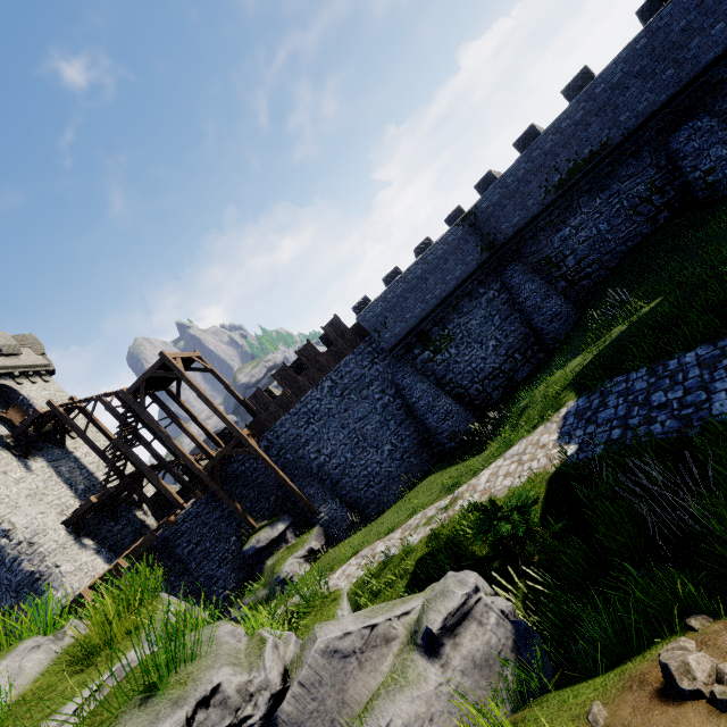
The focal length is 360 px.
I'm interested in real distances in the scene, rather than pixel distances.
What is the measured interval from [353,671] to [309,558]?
54.0 feet

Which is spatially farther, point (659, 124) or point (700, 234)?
point (659, 124)

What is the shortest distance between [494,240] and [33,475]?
28.4 meters

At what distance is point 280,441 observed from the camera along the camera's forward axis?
20.8 meters

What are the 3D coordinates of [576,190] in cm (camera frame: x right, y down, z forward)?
(984, -800, 1680)

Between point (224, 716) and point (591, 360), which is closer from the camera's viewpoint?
point (224, 716)

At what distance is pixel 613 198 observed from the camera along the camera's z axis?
652 inches

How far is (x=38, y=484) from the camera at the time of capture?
19.9 metres

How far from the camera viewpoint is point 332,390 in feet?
67.9

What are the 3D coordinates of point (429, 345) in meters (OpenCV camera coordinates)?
(3.77, -1.00, 20.62)

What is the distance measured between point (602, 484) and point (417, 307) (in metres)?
14.5

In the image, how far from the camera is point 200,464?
80.7 feet

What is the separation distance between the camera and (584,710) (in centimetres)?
268

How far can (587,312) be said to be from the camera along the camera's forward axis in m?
16.3

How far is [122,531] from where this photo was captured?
21438 mm

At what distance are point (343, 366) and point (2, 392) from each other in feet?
72.2

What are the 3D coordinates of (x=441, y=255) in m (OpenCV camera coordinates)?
(4.26, -5.95, 19.92)

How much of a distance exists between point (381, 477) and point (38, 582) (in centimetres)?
1721

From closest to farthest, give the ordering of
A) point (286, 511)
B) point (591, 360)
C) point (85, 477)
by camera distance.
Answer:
1. point (591, 360)
2. point (286, 511)
3. point (85, 477)

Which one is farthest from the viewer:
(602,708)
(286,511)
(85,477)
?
(85,477)

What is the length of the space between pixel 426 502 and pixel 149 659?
1215 cm

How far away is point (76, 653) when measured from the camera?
14.9 ft
